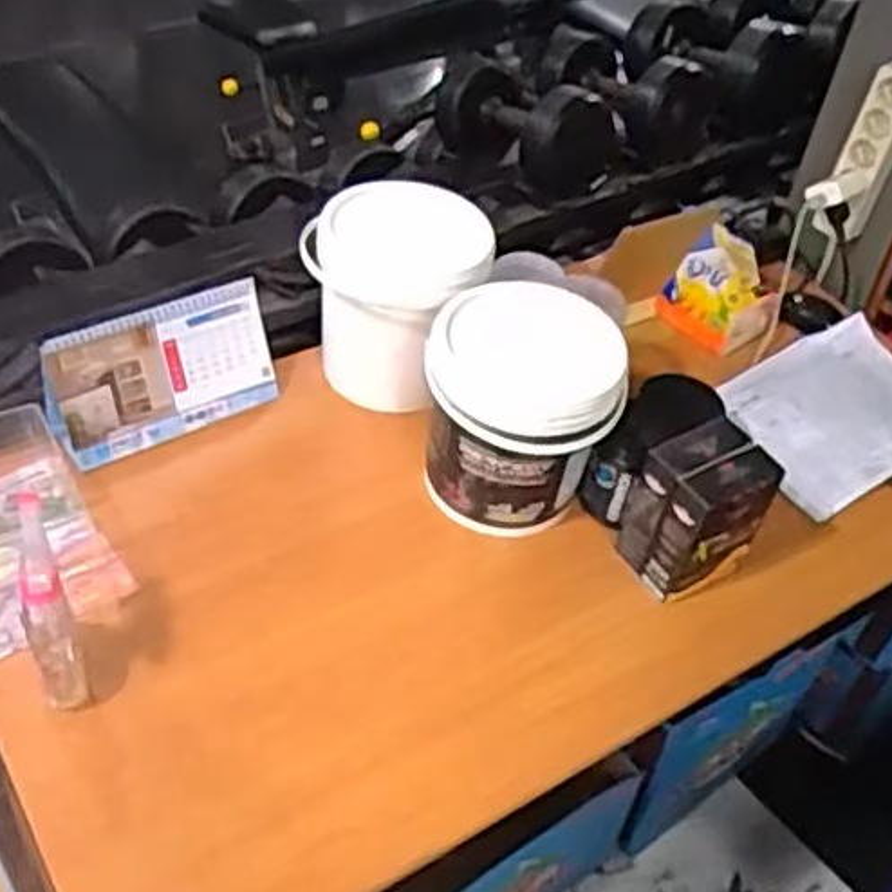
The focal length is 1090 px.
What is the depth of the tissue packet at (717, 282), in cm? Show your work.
Opposite edges: (750, 245), (682, 337)
Actual span ≈ 16.0 cm
Span in the image = √((750 − 682)² + (337 − 245)²) = 114 px
Depth = focal length × actual span / span in the image = 1090 × 16.0 / 114 = 153.0 cm
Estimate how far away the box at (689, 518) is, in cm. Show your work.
Opposite edges: (629, 567), (754, 442)
Actual span ≈ 18.5 cm
Span in the image = √((754 − 629)² + (567 − 442)²) = 177 px
Depth = focal length × actual span / span in the image = 1090 × 18.5 / 177 = 113.9 cm
